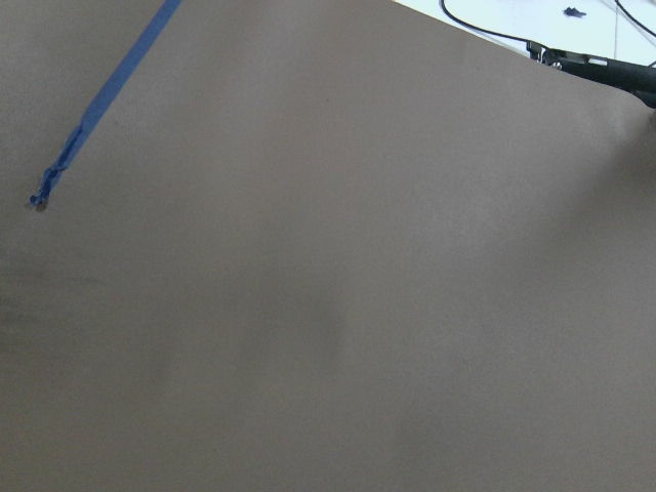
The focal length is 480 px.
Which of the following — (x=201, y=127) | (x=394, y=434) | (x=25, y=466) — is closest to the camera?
(x=25, y=466)

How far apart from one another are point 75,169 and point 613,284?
33.0 centimetres

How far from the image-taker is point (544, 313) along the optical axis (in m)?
0.286

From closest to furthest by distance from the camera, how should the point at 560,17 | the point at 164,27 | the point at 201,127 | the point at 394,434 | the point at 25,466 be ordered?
the point at 25,466, the point at 394,434, the point at 201,127, the point at 164,27, the point at 560,17

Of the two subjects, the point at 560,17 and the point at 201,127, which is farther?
the point at 560,17

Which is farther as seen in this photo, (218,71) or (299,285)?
(218,71)

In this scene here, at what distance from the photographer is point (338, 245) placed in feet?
0.903

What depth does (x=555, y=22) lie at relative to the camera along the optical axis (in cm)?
56.3

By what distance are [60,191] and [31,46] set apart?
10.1cm

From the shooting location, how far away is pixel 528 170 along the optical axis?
0.326m

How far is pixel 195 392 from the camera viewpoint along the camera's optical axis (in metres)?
0.230

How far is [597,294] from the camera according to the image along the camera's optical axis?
299 mm

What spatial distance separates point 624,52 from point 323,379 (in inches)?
22.37

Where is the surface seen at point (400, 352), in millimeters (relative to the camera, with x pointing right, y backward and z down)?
(39, -259, 56)

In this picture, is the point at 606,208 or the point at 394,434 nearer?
the point at 394,434

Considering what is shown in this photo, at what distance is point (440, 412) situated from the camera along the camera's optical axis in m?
0.250

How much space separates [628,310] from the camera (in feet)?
0.982

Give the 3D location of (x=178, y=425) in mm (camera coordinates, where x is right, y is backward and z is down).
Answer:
(-70, -223, 83)

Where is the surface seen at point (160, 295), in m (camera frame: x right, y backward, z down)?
(-0.086, -0.244, 0.024)

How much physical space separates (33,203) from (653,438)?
1.196ft

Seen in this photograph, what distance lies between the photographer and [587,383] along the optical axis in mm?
274

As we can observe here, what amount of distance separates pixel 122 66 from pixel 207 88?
0.171ft

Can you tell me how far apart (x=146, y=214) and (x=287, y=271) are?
0.270ft
